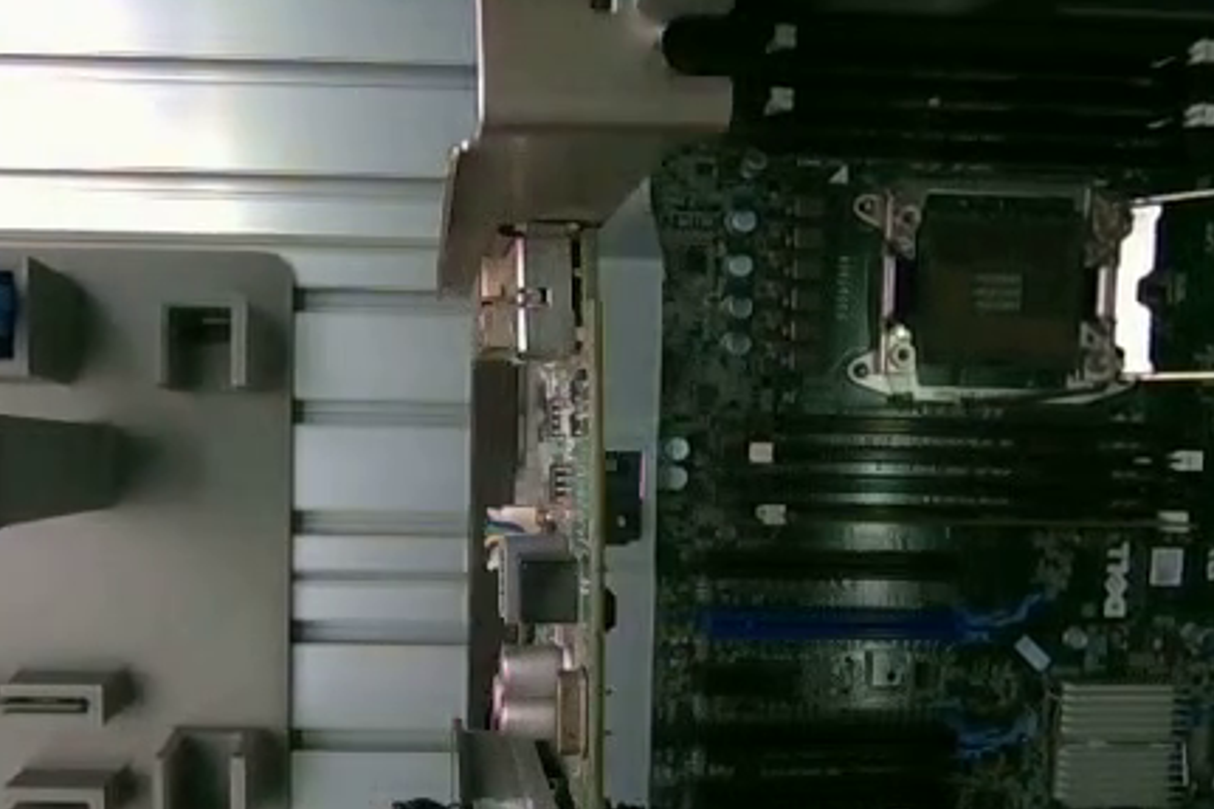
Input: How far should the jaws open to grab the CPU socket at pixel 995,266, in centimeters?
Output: 8.2 cm
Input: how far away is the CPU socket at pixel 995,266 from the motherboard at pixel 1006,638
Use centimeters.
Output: 13.0 cm
